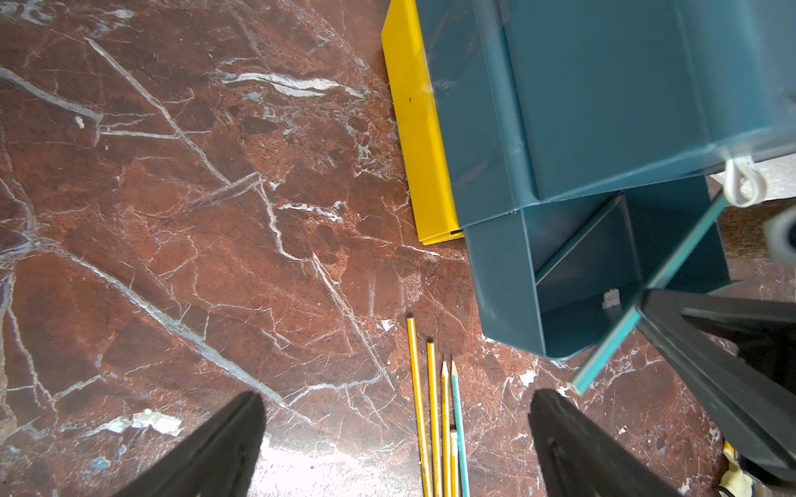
[INFO] fingers to the yellow drawer @ (413, 129) forward along the gripper's pointing direction (cm): 20.0
[INFO] left or right from the jaws to the yellow drawer @ (413, 129): right
[INFO] Image-frame vertical shift to point the gripper at the yellow drawer @ (413, 129): up
